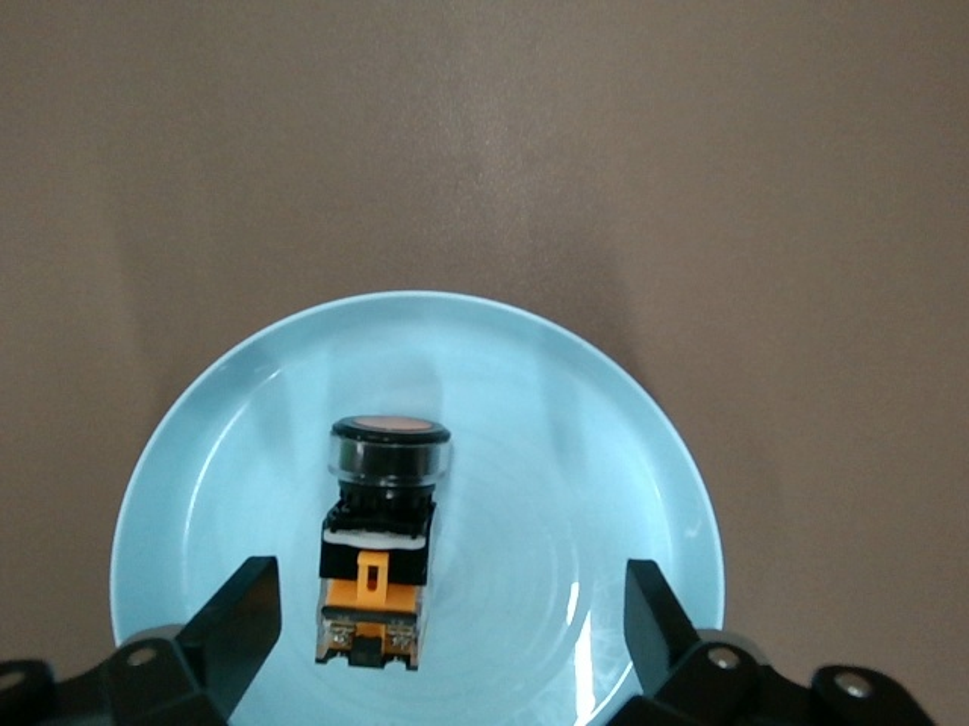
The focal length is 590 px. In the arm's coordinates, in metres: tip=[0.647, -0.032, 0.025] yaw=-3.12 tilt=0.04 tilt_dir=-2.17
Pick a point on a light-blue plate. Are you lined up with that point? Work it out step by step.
Light-blue plate: pixel (573, 480)
Going straight down, the gripper lands at: (456, 553)
Offset right in the picture: about 0.039 m
Offset up in the picture: about 0.024 m
Picture right, in the arm's axes = (cos(yaw), sin(yaw)) = (cos(-3.12), sin(-3.12)) = (-1.000, -0.022)
Picture up, in the arm's axes = (-sin(yaw), cos(yaw)) = (0.022, -1.000)
Move = offset right * picture right + offset up * picture up = 0.039 * (-1.000, -0.022) + 0.024 * (0.022, -1.000) = (-0.038, -0.025) m
New position = tip + move = (0.647, -0.032) + (-0.038, -0.025) = (0.609, -0.057) m
Distance to move = sqrt((-0.038)^2 + (-0.025)^2) = 0.045 m
Lined up (within 0.02 m)? 0.045 >= 0.02, so no
